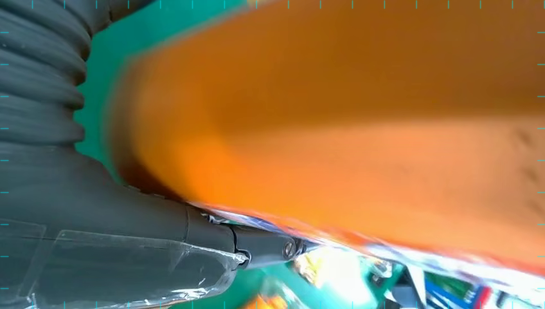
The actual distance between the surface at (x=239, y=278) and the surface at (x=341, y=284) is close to 27.3 centimeters.
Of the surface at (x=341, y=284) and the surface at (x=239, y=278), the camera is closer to the surface at (x=239, y=278).
